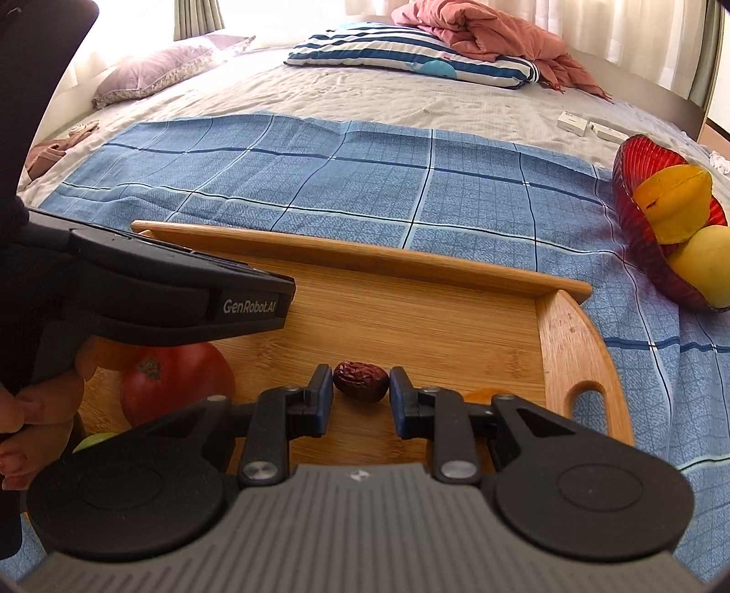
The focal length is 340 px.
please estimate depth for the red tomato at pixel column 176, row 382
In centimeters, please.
13.5

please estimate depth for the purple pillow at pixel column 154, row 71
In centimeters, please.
83.7

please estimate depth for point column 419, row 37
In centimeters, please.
74.1

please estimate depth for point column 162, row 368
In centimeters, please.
13.8

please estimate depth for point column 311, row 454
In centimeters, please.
15.6

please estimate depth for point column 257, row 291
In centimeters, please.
10.1

